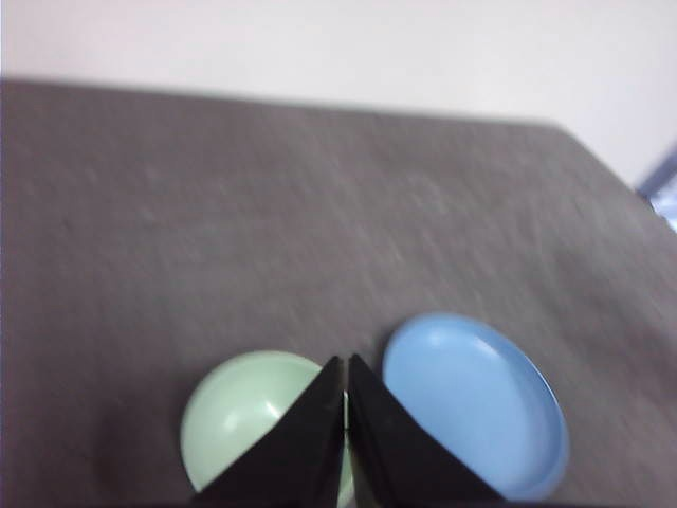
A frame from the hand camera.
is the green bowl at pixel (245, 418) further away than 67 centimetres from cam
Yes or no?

No.

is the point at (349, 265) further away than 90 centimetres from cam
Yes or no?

No.

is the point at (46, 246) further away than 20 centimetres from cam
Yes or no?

Yes.

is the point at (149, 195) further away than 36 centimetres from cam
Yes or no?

Yes.

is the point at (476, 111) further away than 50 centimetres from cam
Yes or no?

Yes.

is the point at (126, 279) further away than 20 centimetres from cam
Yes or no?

Yes.

